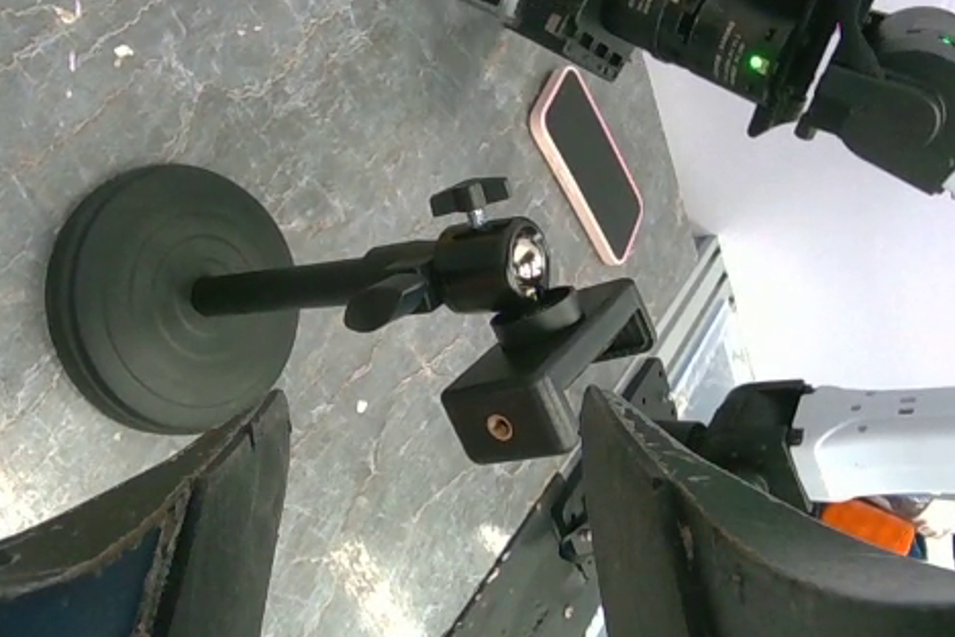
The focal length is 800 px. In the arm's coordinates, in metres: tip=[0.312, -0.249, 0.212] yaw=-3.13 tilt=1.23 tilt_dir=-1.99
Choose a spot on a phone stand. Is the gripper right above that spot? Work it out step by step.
Phone stand: at (178, 292)
Where the gripper would land: (2, 411)
Error right in the picture: about 0.057 m
Error up in the picture: about 0.047 m
Picture right, in the arm's axes = (cos(yaw), sin(yaw)) = (cos(-3.13), sin(-3.13)) = (-1.000, -0.012)
Picture up, in the arm's axes = (-sin(yaw), cos(yaw)) = (0.012, -1.000)
Move = error right * picture right + error up * picture up = 0.057 * (-1.000, -0.012) + 0.047 * (0.012, -1.000) = (-0.056, -0.048) m
Target = tip + move = (0.312, -0.249) + (-0.056, -0.048) = (0.256, -0.297) m
Distance to move = sqrt((-0.056)^2 + (-0.048)^2) = 0.074 m
Lined up (within 0.02 m)? 0.074 >= 0.02, so no
